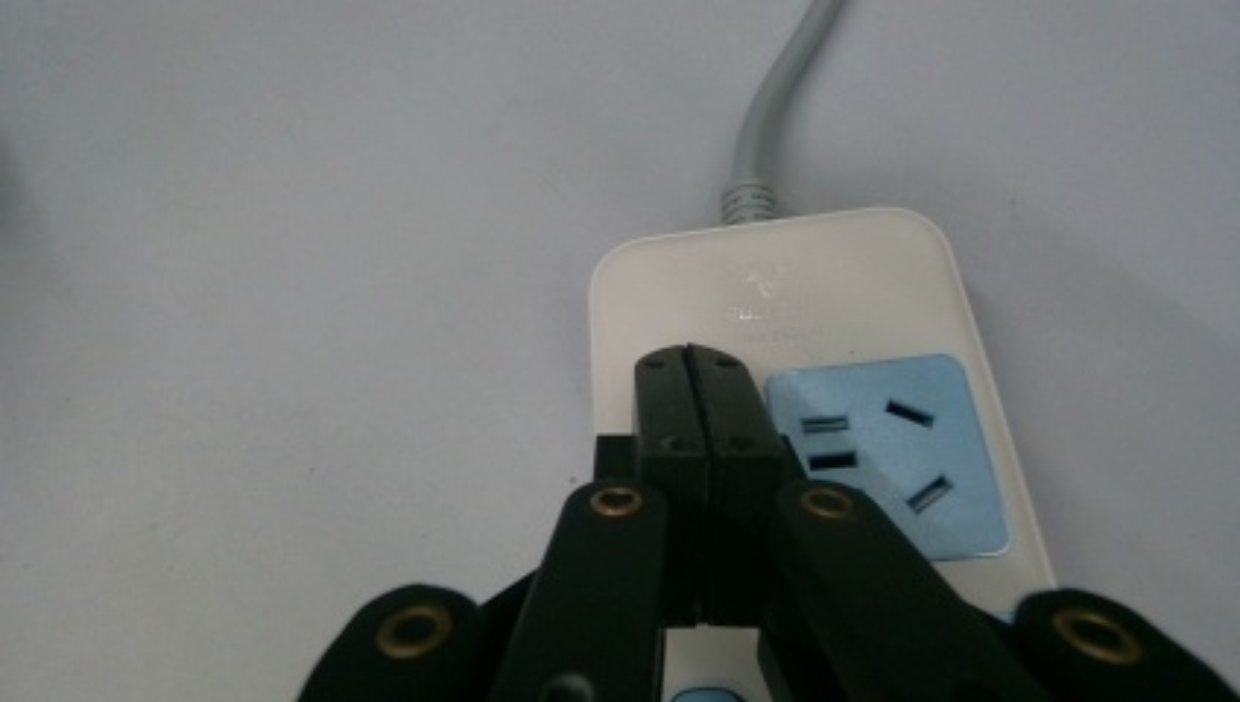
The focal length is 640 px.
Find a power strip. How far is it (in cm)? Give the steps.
Pixel: (823, 296)
Edge pixels: (609, 255), (1011, 439)
Size in pixels = sqrt((1011 - 609)^2 + (439 - 255)^2) = 442 px
Real size: about 7.9 cm
Distance = focal length * real size / size in pixels = 640 * 7.9 / 442 = 11.4 cm
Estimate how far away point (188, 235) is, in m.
0.192
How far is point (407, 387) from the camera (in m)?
0.158
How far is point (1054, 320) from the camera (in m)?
0.138
